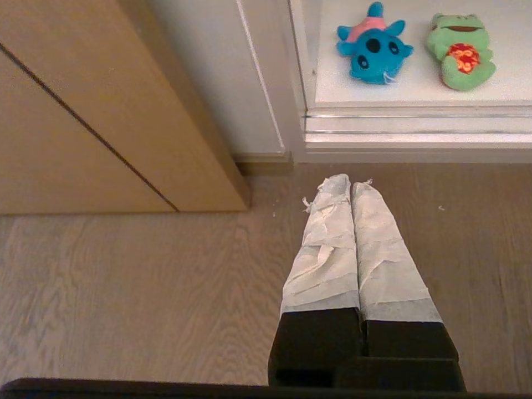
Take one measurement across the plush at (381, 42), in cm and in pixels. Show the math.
Real size: about 15.2 cm
Edges: (350, 64), (404, 27)
Size in the image = sqrt((404 - 350)^2 + (64 - 27)^2) = 65 px
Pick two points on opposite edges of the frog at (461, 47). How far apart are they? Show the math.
Real size: about 12.1 cm
Edges: (436, 60), (488, 35)
Size in the image = sqrt((488 - 436)^2 + (60 - 35)^2) = 58 px
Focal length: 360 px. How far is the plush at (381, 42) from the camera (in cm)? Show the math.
Depth = focal length * real size / size in the image = 360 * 15.2 / 65 = 84.2 cm
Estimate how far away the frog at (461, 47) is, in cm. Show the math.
Depth = focal length * real size / size in the image = 360 * 12.1 / 58 = 75.1 cm
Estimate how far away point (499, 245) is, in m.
0.75
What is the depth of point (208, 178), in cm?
66.4
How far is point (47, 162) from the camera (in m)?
0.61
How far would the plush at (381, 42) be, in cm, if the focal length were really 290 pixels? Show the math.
Depth = focal length * real size / size in the image = 290 * 15.2 / 65 = 67.8 cm
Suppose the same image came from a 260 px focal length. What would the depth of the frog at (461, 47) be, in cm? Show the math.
Depth = focal length * real size / size in the image = 260 * 12.1 / 58 = 54.2 cm
